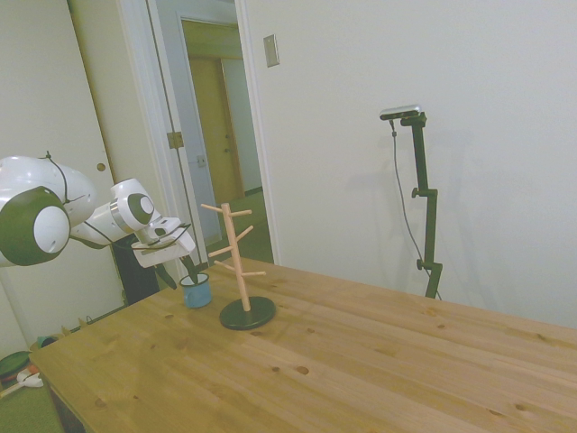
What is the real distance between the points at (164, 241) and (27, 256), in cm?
51.0
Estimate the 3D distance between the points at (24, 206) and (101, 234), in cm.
40.8
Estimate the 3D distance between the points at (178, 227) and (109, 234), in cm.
18.3
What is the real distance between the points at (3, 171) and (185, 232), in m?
0.488
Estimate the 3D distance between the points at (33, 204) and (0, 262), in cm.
9.2
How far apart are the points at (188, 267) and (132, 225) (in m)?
0.219
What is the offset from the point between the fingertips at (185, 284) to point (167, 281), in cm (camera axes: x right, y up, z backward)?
-5.5, 0.8, -0.2
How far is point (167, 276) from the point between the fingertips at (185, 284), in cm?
6.0
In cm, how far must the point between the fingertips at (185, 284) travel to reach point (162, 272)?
7.5
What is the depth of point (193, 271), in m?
1.048
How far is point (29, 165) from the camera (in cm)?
56.8
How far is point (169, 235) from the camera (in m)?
0.977
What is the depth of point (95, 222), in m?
0.870
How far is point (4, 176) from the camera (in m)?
0.551
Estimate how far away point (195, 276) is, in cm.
105.3
